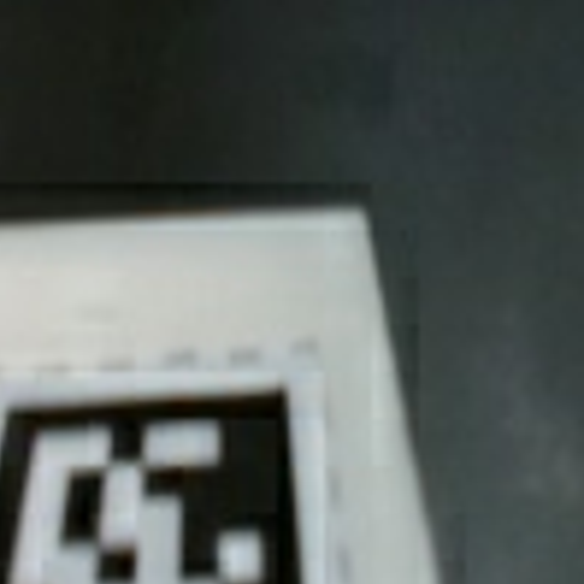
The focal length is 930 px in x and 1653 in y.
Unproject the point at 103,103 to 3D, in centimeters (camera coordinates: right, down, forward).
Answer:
(-2.7, -1.5, 13.3)

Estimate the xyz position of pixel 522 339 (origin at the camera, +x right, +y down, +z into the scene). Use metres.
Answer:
(0.035, 0.004, 0.145)

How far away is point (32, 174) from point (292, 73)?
1.53 inches

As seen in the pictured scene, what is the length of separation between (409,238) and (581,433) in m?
0.033

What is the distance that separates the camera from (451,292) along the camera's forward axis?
14.2 centimetres

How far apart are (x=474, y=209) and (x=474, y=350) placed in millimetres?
13

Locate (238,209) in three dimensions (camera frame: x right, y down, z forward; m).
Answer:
(-0.008, -0.007, 0.137)

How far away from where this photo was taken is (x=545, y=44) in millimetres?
135

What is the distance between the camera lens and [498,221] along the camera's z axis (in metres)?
0.140

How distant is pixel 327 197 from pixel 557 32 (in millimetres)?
35

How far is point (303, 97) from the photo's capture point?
0.441 feet

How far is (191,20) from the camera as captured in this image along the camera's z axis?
5.17 inches

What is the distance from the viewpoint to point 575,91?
13.7cm

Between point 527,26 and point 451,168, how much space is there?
0.015 meters

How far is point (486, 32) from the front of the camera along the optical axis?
0.134m

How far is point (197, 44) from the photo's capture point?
13.2 centimetres

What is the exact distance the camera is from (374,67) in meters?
0.134
